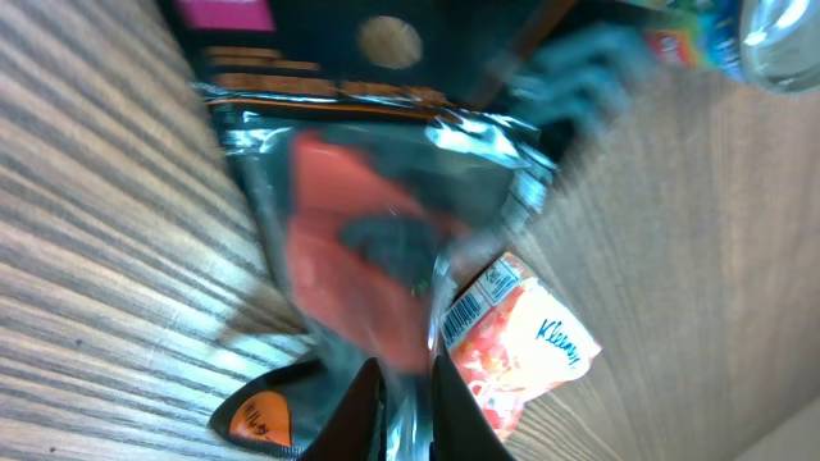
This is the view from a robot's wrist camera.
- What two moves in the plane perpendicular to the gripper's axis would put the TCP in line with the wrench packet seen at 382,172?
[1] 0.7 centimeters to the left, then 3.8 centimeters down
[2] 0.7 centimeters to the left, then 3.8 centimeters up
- 2
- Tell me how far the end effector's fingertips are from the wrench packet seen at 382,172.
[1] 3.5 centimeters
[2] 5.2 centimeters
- 2
